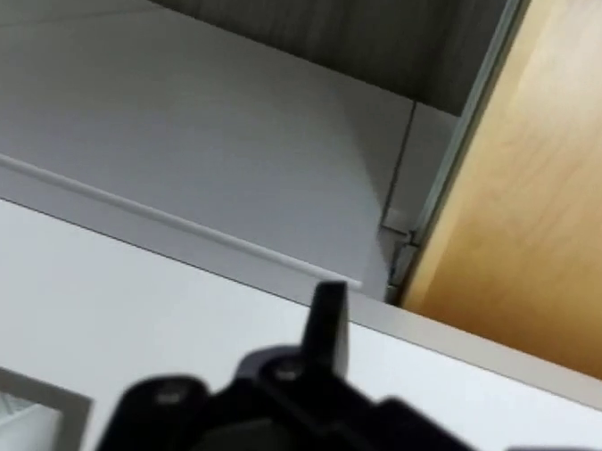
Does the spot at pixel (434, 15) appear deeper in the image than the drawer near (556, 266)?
yes

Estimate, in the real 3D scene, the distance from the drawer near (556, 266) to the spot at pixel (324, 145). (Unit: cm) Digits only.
27.7

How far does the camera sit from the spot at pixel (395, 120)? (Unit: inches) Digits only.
34.7

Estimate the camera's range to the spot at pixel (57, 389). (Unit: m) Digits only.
0.466

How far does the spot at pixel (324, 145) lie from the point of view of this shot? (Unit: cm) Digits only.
68.8

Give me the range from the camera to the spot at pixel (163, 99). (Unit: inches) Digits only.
25.9

